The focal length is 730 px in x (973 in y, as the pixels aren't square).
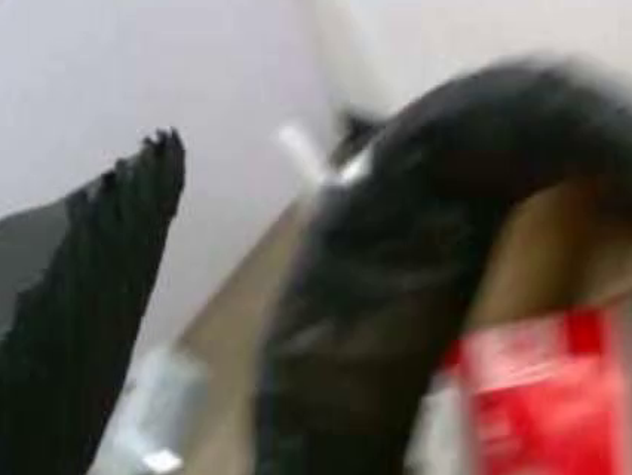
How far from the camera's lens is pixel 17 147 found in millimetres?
819

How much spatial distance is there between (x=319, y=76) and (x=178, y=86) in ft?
0.761

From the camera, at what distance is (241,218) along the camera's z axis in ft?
3.379

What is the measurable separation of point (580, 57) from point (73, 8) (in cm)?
55.9

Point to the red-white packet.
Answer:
(548, 459)

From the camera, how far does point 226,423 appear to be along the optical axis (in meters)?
0.917

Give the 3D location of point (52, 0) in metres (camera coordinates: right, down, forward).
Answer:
(-0.278, -0.193, 0.812)

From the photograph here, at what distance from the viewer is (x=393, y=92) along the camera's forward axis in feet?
3.348

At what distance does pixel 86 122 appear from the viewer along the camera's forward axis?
0.863 metres

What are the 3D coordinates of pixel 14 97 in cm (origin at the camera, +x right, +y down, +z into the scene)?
(-31.3, -11.3, 80.7)

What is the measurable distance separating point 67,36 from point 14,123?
90mm

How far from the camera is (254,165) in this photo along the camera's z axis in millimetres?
1026

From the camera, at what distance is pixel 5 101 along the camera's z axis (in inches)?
31.56

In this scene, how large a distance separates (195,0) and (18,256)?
85.9cm

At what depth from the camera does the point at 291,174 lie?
1075 mm
